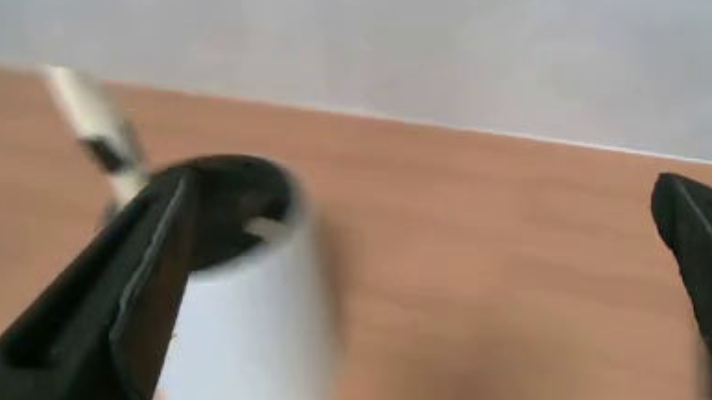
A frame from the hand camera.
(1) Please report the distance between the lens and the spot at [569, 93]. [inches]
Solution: 30.2 inches
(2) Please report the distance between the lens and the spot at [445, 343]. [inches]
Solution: 23.0 inches
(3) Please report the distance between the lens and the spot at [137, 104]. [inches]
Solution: 39.8 inches
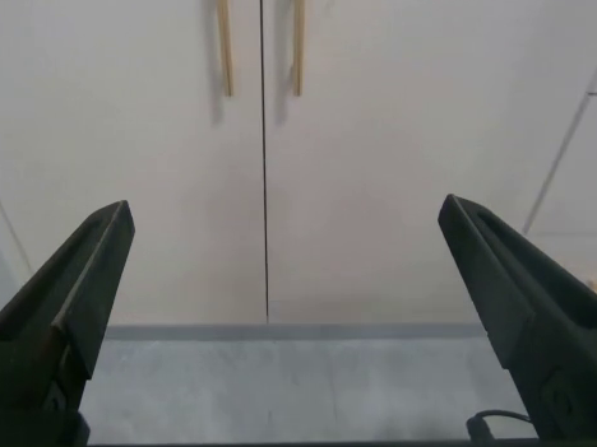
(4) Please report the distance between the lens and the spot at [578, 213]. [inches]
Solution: 26.4 inches
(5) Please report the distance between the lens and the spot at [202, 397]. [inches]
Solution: 31.4 inches
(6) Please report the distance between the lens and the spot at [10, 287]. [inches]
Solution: 26.2 inches
